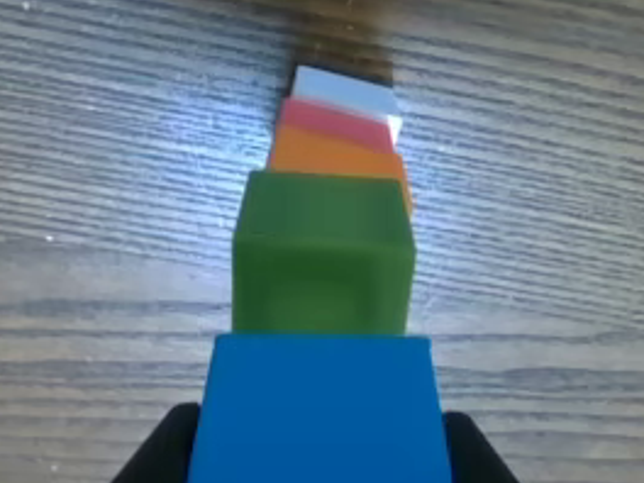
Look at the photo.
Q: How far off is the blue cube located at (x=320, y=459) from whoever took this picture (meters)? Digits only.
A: 0.084
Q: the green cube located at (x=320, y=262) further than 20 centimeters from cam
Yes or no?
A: no
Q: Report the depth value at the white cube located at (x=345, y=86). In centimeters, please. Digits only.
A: 19.6
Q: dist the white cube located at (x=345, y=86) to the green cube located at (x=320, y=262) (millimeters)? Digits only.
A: 86
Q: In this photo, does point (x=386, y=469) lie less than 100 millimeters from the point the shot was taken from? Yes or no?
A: yes
